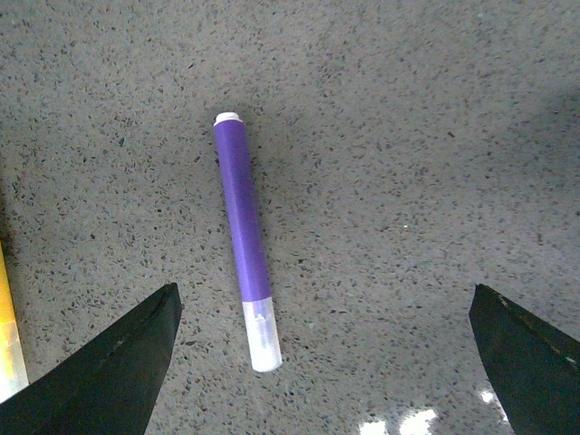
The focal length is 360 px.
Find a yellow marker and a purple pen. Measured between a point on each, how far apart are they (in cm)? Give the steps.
Yellow marker: at (13, 371), depth ≈ 17.3 cm
Purple pen: at (230, 131), depth ≈ 18.5 cm
Gap in the image plane ≈ 15.7 cm
Depth gap = 18.5 - 17.3 = 1.2 cm
Total distance = √(gap in the image plane² + depth gap²) = √(15.7² + 1.2²) = 15.7 cm
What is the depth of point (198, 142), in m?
0.20
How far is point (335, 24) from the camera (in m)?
0.21
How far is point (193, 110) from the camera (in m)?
0.20
